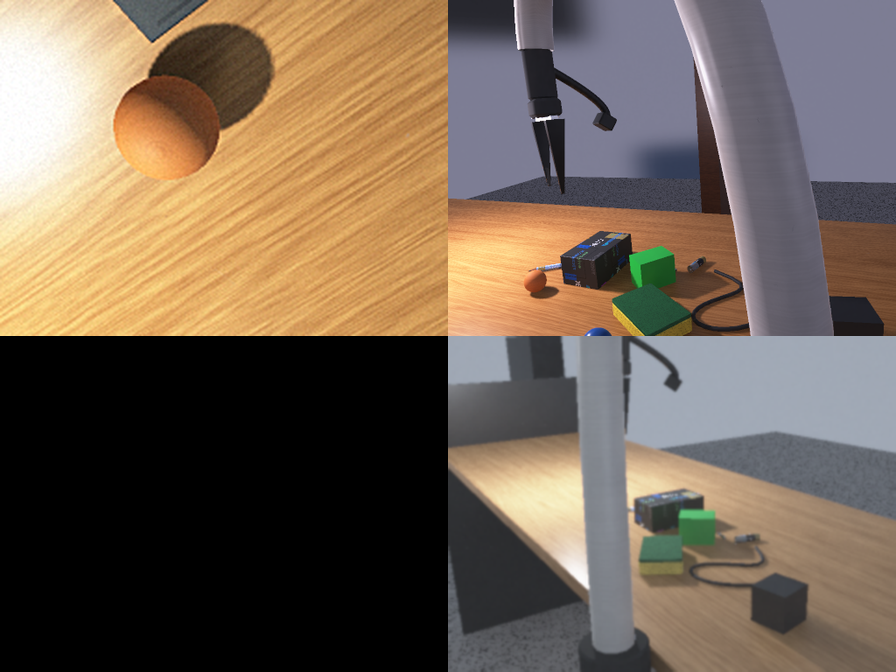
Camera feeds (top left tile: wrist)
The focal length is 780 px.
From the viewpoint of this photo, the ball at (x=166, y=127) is 288 millimeters away.
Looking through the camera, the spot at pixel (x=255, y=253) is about 358 millimeters away.
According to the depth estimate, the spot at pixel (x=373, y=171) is 331 millimeters from the camera.
